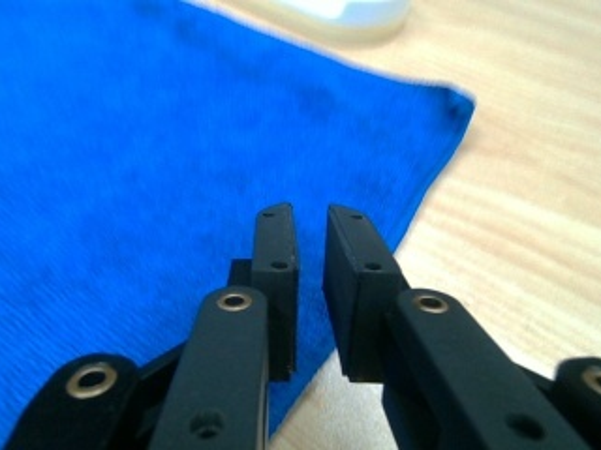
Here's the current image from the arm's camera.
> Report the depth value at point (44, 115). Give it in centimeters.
17.4 centimeters
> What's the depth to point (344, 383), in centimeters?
12.4 centimeters
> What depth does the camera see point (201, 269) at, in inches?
5.5 inches
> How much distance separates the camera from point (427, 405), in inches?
2.5 inches
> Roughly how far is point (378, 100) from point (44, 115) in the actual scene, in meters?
0.152 meters
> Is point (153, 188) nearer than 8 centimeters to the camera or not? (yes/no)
No
